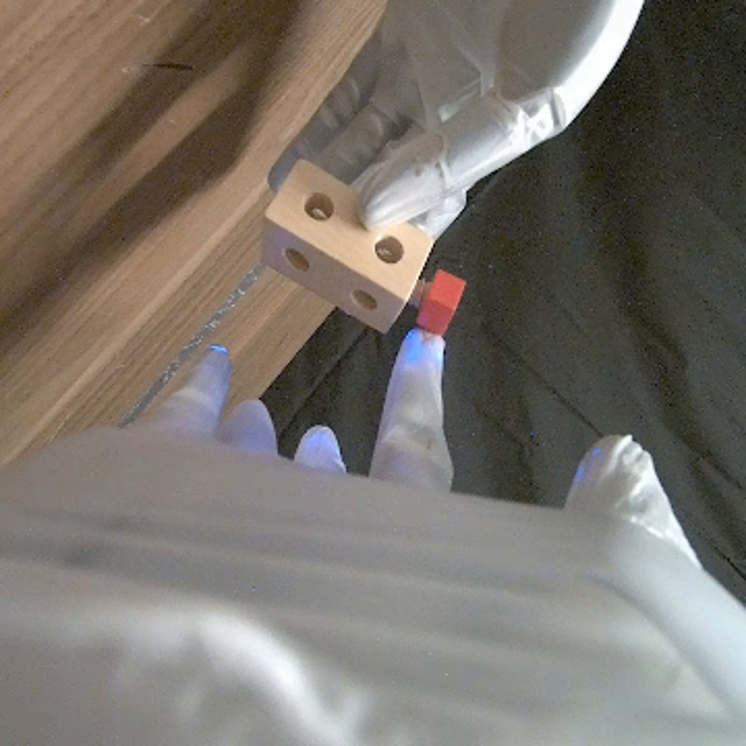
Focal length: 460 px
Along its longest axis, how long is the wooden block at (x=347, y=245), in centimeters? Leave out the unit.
6
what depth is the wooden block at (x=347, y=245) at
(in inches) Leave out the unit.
7
